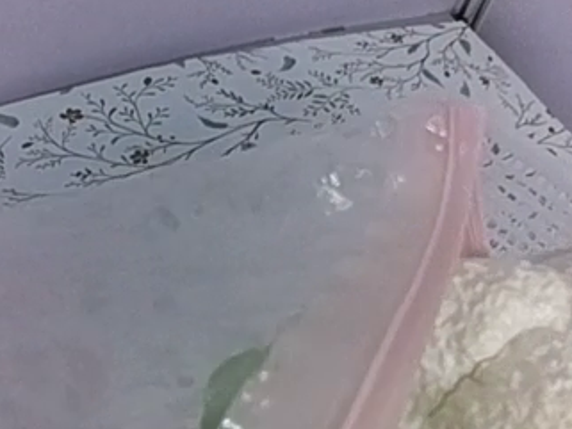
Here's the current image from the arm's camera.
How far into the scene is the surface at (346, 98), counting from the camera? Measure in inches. ~22.6 inches
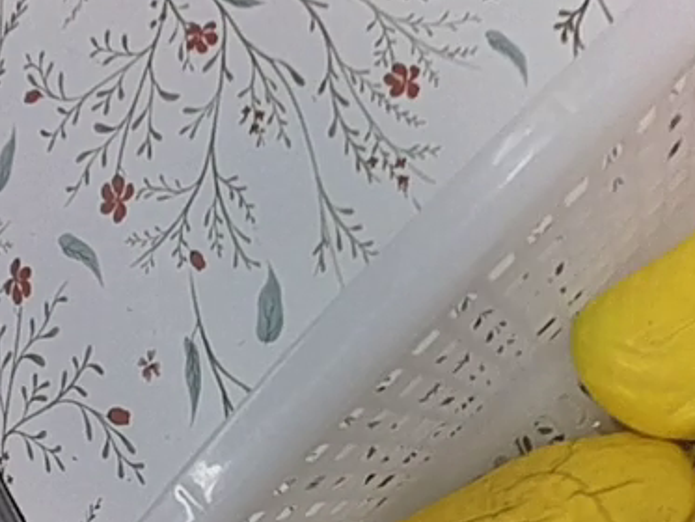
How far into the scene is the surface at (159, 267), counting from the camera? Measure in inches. ~9.4 inches
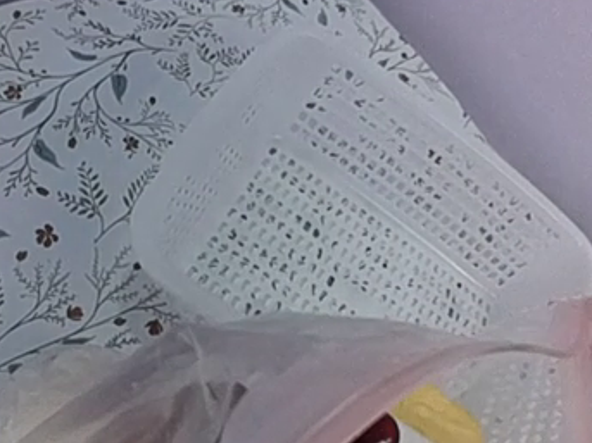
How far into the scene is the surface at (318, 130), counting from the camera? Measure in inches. ~19.8 inches
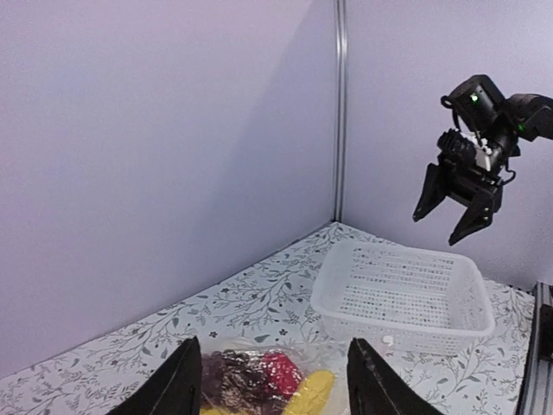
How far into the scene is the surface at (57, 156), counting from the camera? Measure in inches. ~15.6 inches
